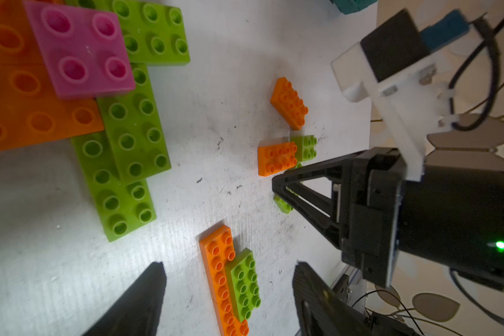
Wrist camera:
- With x increasing rightward, is the step dx from the pink square brick near x=78, y=34 to the image centre positive?
1. yes
2. no
- 1
- If the image is given a quarter turn counterclockwise, would the orange brick near x=287, y=102 end up above or below the lime-green brick near x=151, y=23?
1. below
2. above
- 2
- Suppose someone exchanges the positions of the lime-green brick near x=151, y=23 and the orange brick near x=287, y=102; where would the lime-green brick near x=151, y=23 sit relative to the orange brick near x=287, y=102 in the photo, left or right?
1. right
2. left
- 1
- Would the lens need a shorter focus distance for the lime-green brick near x=151, y=23 than for the orange brick near x=287, y=102?
1. no
2. yes
- 2
